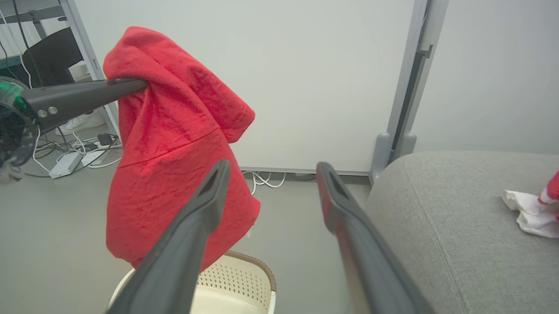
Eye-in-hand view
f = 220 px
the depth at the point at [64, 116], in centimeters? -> The point at [64, 116] sits about 13.7 cm away.
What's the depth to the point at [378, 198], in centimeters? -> The depth is 44.4 cm.
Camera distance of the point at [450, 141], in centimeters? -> I'd say 70.1 cm.
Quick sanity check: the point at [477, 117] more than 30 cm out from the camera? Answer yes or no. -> yes
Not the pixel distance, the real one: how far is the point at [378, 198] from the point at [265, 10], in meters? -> About 0.542 m.
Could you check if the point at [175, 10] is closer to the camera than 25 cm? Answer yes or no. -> no
